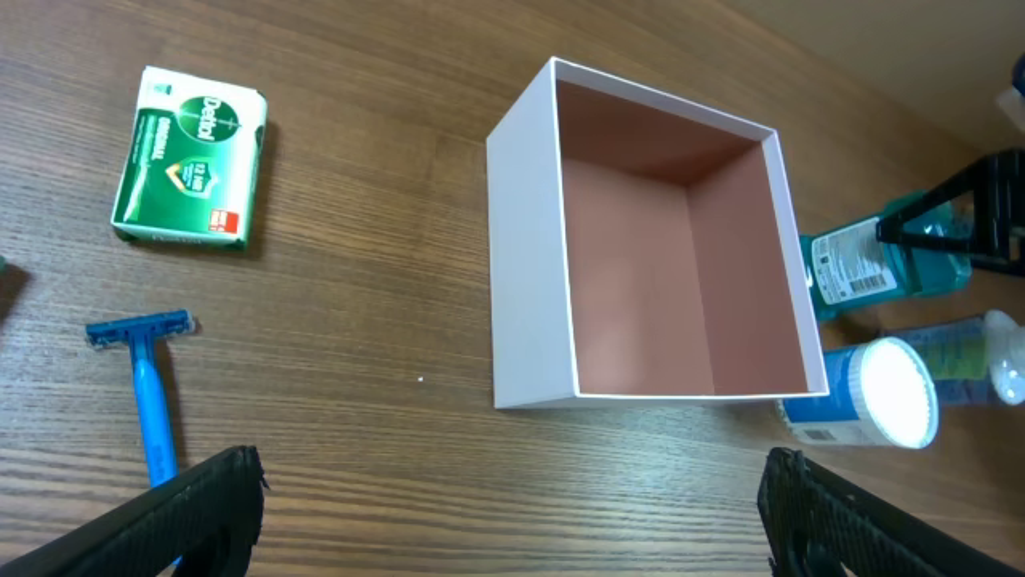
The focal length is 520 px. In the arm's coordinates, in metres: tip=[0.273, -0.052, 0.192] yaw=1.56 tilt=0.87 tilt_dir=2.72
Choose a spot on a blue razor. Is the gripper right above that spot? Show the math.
Blue razor: at (149, 393)
Where the gripper would land: (341, 462)
Offset right in the image ≈ -0.088 m
Offset up in the image ≈ 0.029 m
Image right, in the arm's axes = (cos(yaw), sin(yaw)) = (cos(1.56), sin(1.56)) = (0.011, 1.000)
Image up, in the arm's axes = (-sin(yaw), cos(yaw)) = (-1.000, 0.011)
Move = offset right · image right + offset up · image up = -0.088 · (0.011, 1.000) + 0.029 · (-1.000, 0.011) = (-0.030, -0.088) m
Target = tip + move = (0.273, -0.052) + (-0.030, -0.088) = (0.243, -0.140) m
Distance to move = √((-0.030)² + (-0.088)²) = 0.093 m
Lined up (within 0.02 m)? 0.093 ≥ 0.02, so no
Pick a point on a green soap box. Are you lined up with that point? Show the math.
Green soap box: at (189, 157)
Where the gripper would land: (341, 462)
Offset right in the image ≈ -0.092 m
Offset up in the image ≈ 0.141 m
Image right, in the arm's axes = (cos(yaw), sin(yaw)) = (cos(1.56), sin(1.56)) = (0.011, 1.000)
Image up, in the arm's axes = (-sin(yaw), cos(yaw)) = (-1.000, 0.011)
Move = offset right · image right + offset up · image up = -0.092 · (0.011, 1.000) + 0.141 · (-1.000, 0.011) = (-0.142, -0.090) m
Target = tip + move = (0.273, -0.052) + (-0.142, -0.090) = (0.131, -0.142) m
Distance to move = √((-0.142)² + (-0.090)²) = 0.168 m
Lined up (within 0.02 m)? 0.168 ≥ 0.02, so no
